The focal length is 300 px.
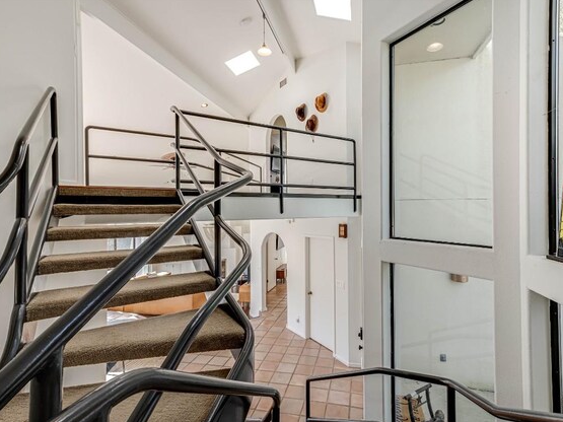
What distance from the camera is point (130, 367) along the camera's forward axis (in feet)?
18.1

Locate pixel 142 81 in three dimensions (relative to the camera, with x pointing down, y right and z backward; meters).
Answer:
(-2.17, -2.33, -5.17)

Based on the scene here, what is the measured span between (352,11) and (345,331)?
4967mm

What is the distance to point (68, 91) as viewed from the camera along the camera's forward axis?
2380mm

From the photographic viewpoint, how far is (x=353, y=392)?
4245mm

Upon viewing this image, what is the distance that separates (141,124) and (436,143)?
224 inches

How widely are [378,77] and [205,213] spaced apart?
6.75 feet

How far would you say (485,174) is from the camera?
2.14 meters

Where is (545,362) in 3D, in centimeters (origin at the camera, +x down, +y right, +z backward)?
(81, 141, -159)

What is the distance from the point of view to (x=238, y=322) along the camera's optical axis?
146 cm

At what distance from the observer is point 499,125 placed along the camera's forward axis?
183cm

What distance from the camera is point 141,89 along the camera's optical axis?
17.7 ft

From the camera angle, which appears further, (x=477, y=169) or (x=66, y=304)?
(x=477, y=169)

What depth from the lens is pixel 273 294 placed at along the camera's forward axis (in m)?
9.67

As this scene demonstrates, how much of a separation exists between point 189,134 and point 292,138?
2.33 metres

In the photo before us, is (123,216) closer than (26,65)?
No

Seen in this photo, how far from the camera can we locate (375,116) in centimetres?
282

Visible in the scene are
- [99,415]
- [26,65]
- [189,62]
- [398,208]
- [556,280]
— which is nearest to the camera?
[99,415]

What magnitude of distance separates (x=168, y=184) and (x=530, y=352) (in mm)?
7058

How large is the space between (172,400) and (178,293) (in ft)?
1.83

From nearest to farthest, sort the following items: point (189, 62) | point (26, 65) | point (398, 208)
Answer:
point (26, 65) < point (398, 208) < point (189, 62)

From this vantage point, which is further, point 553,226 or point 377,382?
point 377,382

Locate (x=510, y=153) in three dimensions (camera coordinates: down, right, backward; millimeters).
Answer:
(-339, 1359, -1768)
